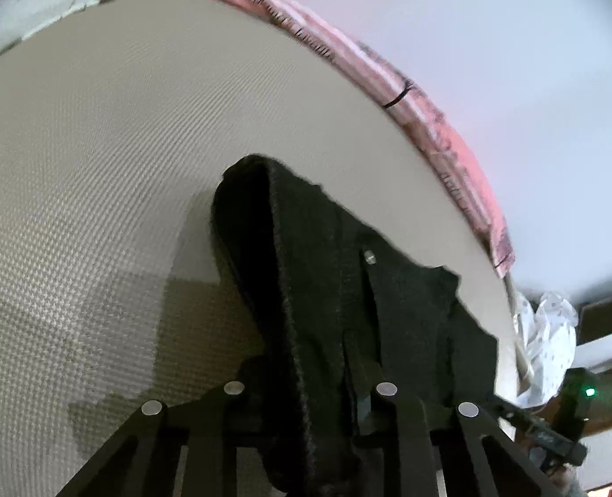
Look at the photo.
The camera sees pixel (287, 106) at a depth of 24.7 cm.
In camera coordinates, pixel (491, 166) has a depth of 61.4 cm.
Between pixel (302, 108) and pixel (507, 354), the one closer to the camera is pixel (302, 108).
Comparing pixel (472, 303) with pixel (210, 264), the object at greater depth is pixel (472, 303).
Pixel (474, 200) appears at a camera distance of 51.1 cm.
